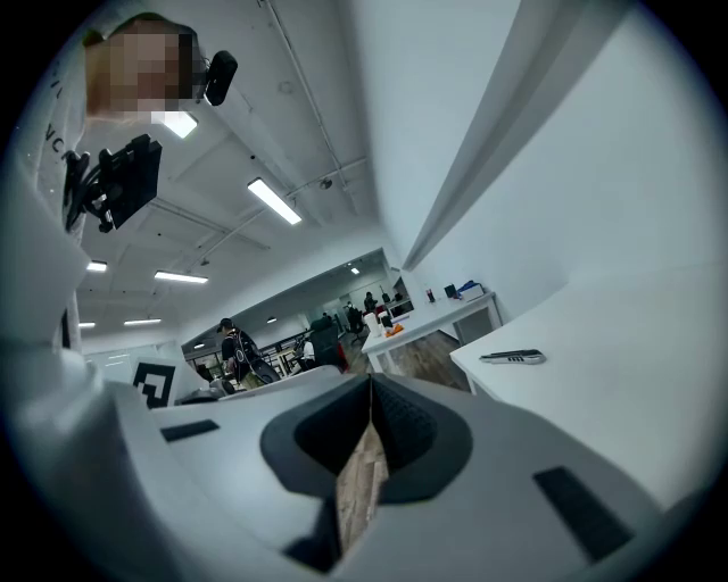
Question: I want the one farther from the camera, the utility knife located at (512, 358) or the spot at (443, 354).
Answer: The spot at (443, 354), it's more distant.

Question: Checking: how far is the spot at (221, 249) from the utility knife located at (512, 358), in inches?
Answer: It's about 198.0 in.

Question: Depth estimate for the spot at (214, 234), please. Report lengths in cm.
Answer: I'd say 279.0 cm.

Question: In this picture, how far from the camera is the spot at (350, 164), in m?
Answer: About 2.325 m.

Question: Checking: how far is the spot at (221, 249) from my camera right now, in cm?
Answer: I'd say 332.2 cm.

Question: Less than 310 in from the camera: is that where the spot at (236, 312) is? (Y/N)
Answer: Y

